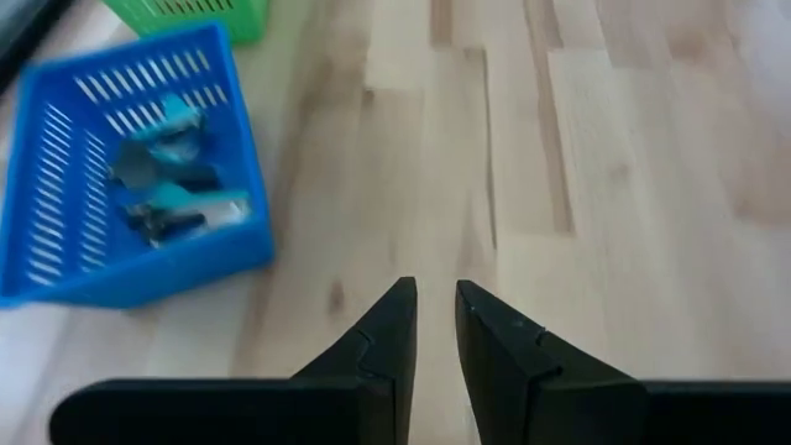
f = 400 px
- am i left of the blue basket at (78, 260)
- No
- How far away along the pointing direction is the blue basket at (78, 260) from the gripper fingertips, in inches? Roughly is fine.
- ~3 in
